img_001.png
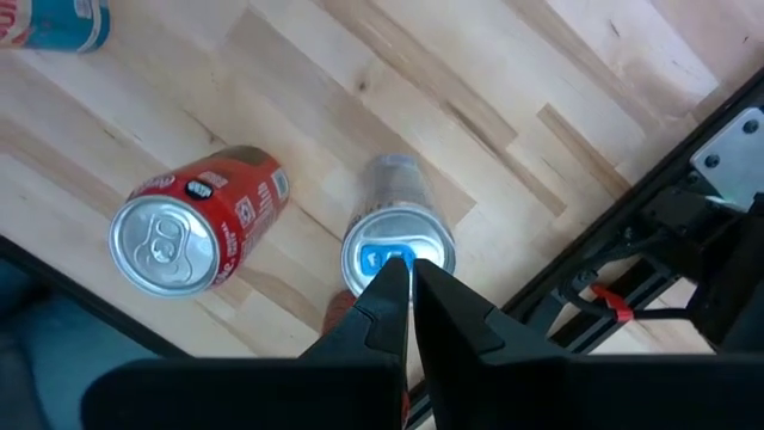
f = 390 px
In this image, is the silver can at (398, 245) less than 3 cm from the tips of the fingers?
No.

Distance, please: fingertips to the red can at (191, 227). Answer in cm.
12.9

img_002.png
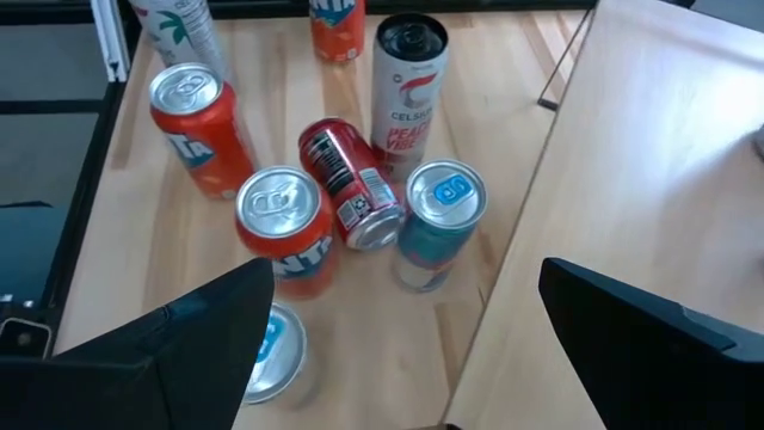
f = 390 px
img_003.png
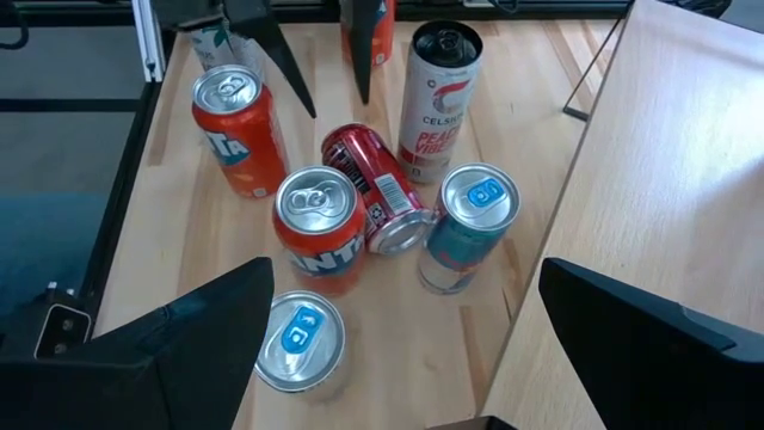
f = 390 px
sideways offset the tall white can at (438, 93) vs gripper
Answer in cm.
right by 3.4

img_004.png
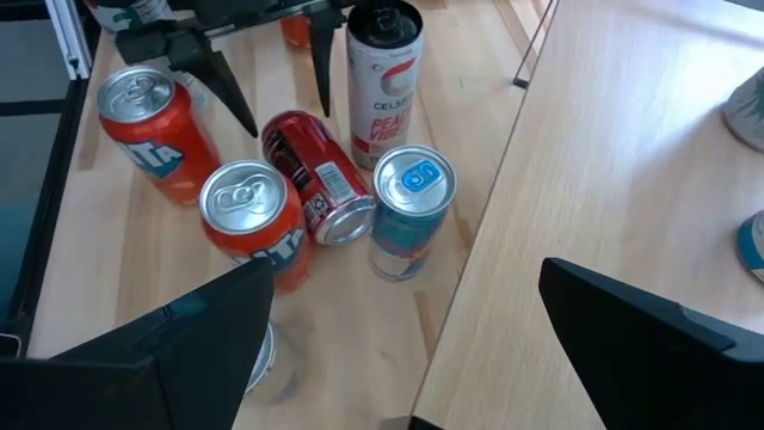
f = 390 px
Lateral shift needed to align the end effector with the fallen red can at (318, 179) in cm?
left by 6.2

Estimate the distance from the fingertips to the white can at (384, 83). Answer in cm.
21.4

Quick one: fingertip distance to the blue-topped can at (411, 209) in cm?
12.8

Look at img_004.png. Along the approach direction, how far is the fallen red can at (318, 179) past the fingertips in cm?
21.1

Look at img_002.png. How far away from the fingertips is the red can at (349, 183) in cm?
22.5

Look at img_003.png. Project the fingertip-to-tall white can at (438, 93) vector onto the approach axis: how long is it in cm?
21.9

